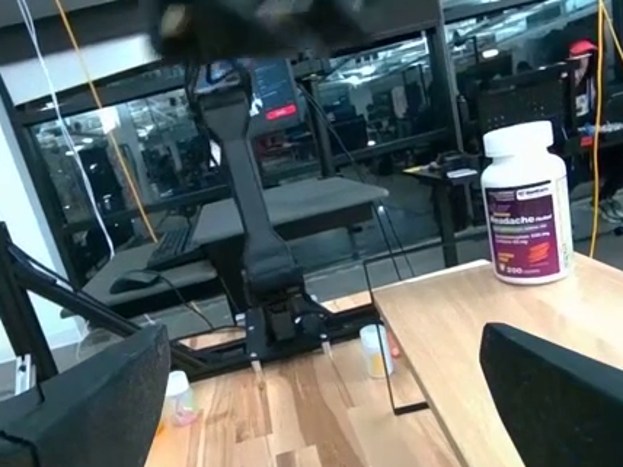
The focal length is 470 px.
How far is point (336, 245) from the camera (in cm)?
360.8
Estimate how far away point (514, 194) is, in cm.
38.1
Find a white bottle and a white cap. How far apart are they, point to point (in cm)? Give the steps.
White bottle: pixel (526, 189), depth ≈ 37.5 cm
White cap: pixel (508, 140), depth ≈ 37.0 cm
Difference across the image ≈ 4.1 cm
Depth difference = 37.5 − 37.0 = 0.5 cm
Total distance = √(difference across the image² + depth difference²) = √(4.1² + 0.5²) = 4.1 cm
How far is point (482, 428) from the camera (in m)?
0.256
